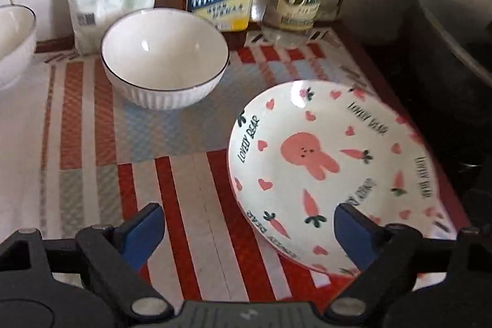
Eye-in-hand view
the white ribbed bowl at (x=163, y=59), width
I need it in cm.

12 cm.

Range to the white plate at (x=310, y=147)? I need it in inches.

13 in.

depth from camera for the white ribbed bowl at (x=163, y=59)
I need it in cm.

35 cm.

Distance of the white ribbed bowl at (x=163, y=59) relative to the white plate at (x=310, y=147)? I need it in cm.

18 cm.

